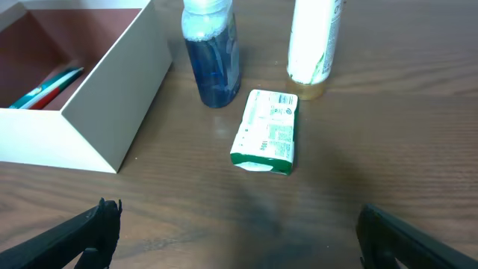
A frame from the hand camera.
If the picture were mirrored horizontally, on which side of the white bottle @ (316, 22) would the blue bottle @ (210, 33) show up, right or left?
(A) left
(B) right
B
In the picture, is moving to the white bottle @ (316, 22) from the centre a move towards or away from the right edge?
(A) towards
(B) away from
A
